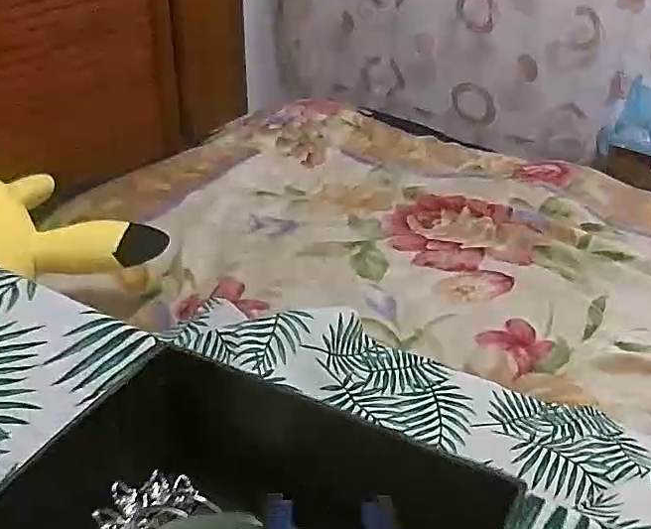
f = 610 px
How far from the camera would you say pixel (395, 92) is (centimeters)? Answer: 207 centimeters
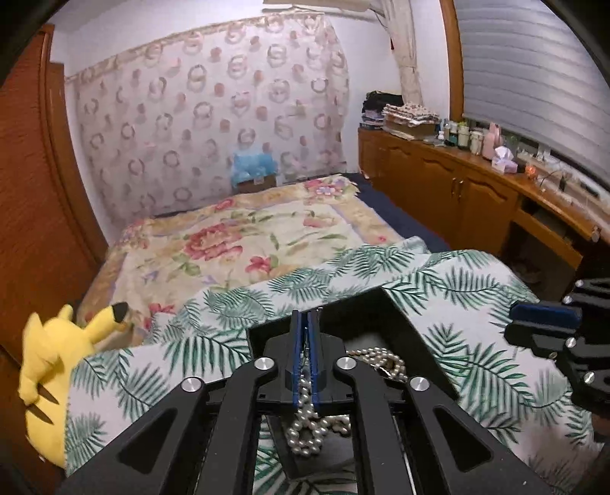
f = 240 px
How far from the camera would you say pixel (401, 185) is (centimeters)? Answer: 160 centimeters
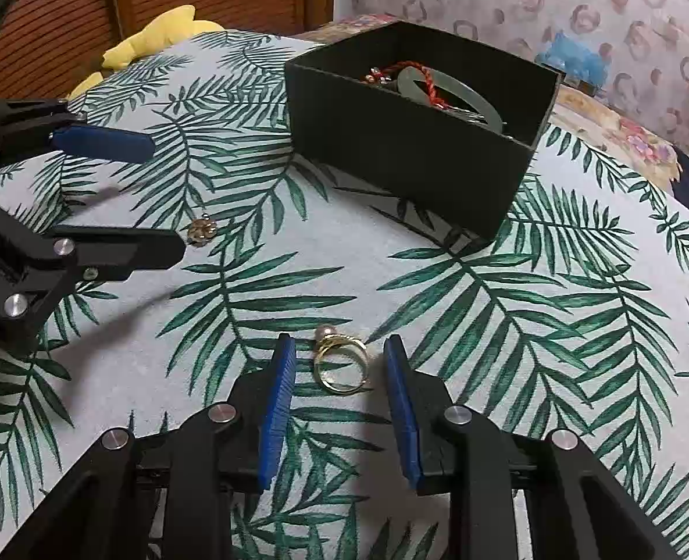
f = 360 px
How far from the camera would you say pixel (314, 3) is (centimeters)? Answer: 109 centimeters
